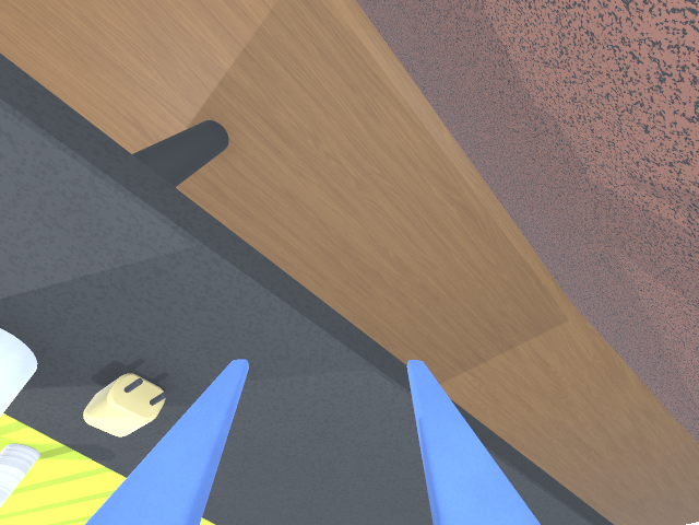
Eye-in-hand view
is the plug @ (125, 405) further away than 300 millimetres from cam no
Camera-to-pixel (559, 442) range? (in mm) Just the number. 1899
What's the camera depth reading for pixel (489, 349)? (in mm) Just the number. 1423
Depth of pixel (543, 496) from the viewer? (in mm) Just the number. 340
distance pixel (489, 349) and the plug @ (125, 405)
(in mm) Just the number. 1489
Work out which of pixel (697, 61) and pixel (529, 359) is closer to the camera. pixel (697, 61)
